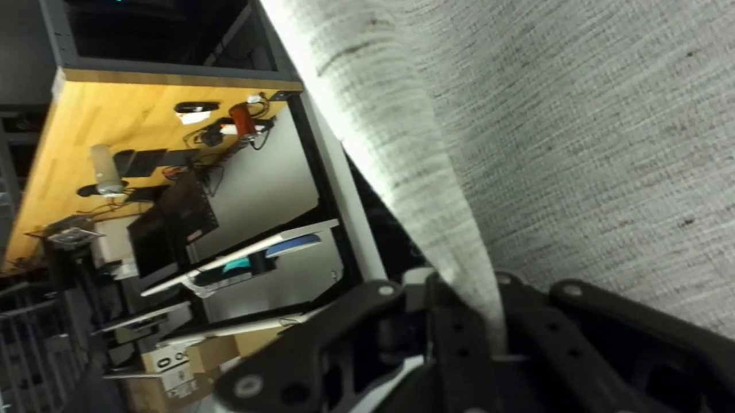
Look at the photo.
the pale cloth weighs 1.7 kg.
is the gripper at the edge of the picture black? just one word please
yes
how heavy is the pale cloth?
1.7 kg
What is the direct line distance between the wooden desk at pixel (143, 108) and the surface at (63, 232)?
About 1.92 m
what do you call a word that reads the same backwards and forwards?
a palindrome
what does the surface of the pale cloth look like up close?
it has a fine woven texture with thin streaky lines and a few small dark specks.
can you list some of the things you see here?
pale cloth, black gripper parts, wooden surface, cables, cardboard boxes
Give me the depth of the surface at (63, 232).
About 2.99 m
